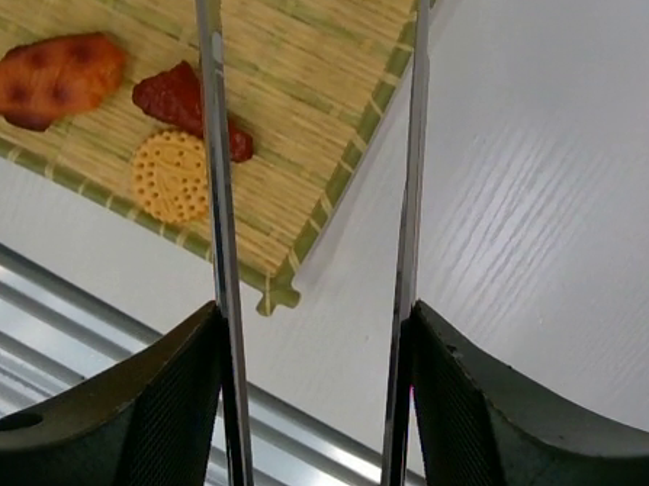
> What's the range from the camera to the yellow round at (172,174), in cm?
28.5 centimetres.
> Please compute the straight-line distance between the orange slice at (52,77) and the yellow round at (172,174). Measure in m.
0.072 metres.
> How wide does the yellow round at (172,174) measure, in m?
0.040 metres.
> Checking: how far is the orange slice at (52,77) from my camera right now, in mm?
272 millimetres.
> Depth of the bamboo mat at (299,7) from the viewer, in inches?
10.7 inches.
